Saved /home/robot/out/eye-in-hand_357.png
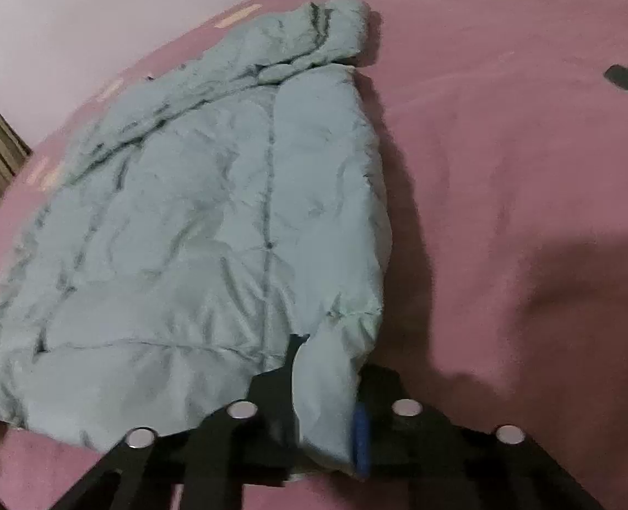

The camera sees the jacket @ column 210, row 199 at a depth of 185 mm.
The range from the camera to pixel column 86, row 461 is 138 mm.
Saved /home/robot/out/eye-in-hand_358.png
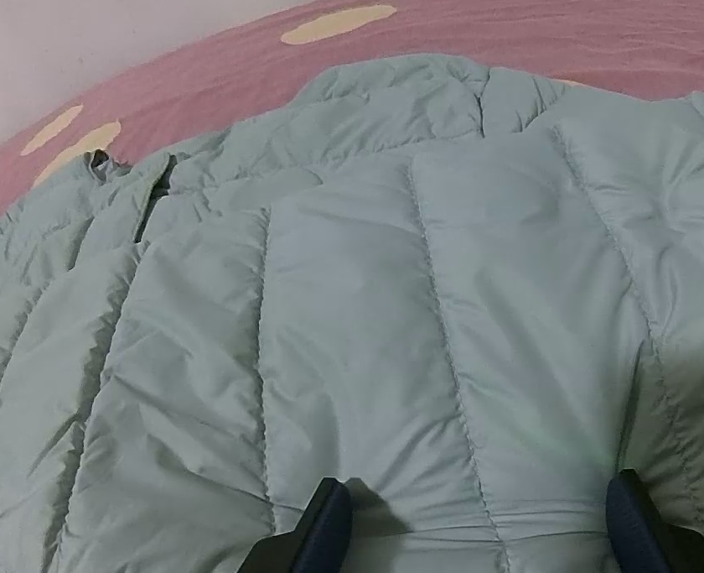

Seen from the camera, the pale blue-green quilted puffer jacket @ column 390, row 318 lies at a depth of 140 mm.
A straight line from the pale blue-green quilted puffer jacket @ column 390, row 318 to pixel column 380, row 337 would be 7 mm long.
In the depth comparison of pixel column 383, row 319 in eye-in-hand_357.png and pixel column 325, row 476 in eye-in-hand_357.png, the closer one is pixel column 325, row 476 in eye-in-hand_357.png.
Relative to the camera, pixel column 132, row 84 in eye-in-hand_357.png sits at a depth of 591 mm.
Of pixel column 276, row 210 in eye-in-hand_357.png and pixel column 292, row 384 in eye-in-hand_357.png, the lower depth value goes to pixel column 292, row 384 in eye-in-hand_357.png.
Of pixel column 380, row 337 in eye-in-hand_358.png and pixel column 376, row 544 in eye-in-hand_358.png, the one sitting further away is pixel column 380, row 337 in eye-in-hand_358.png.
